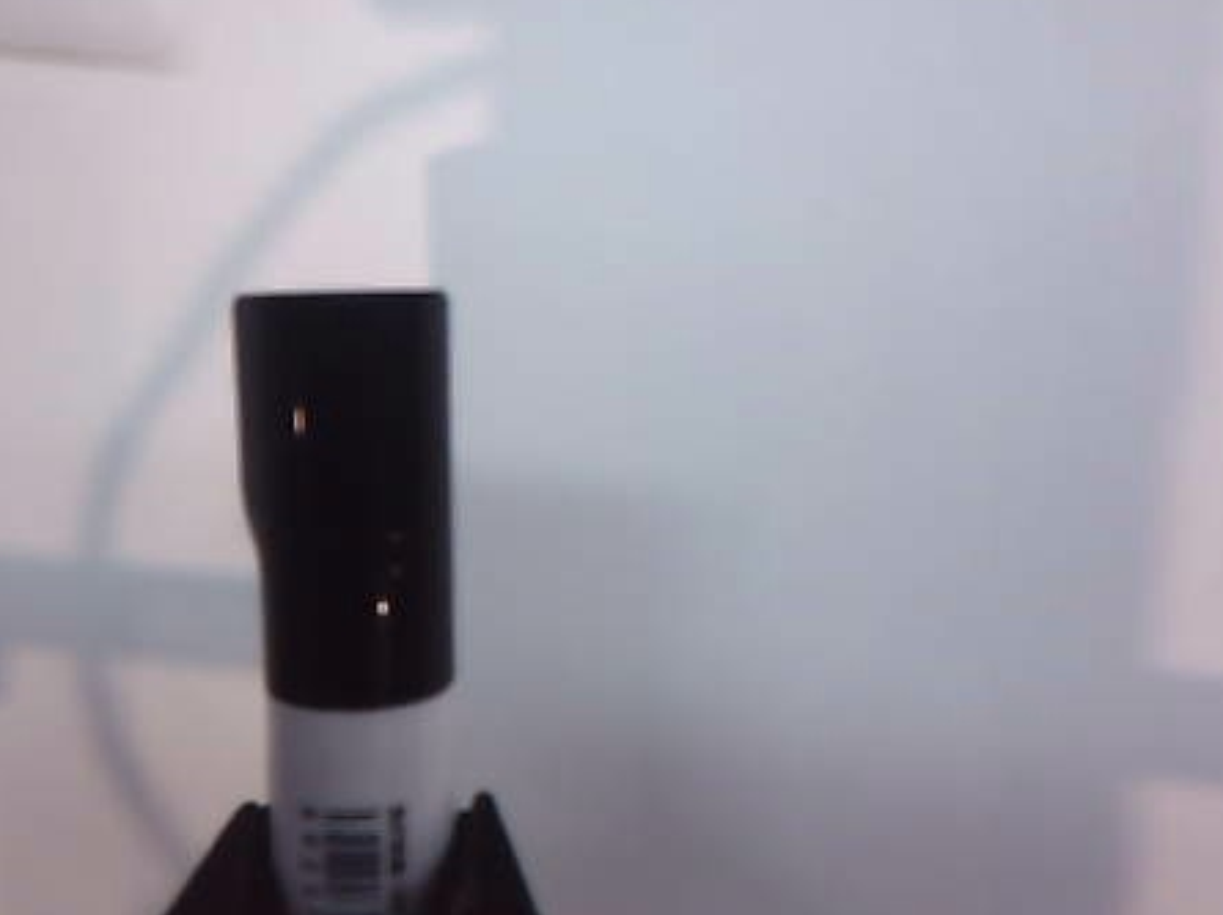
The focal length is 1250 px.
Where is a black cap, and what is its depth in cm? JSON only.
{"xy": [342, 372], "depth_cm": 8.6}
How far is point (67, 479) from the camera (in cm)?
16.5
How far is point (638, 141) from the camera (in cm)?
14.9
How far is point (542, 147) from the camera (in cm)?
15.1
